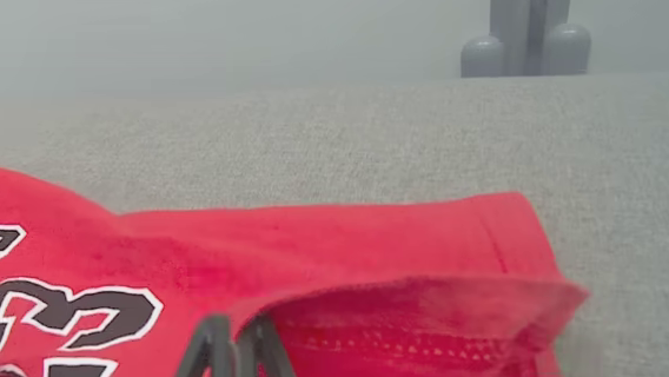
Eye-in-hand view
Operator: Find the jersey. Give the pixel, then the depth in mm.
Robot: (38, 278), 215 mm
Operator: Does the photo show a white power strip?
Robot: No.
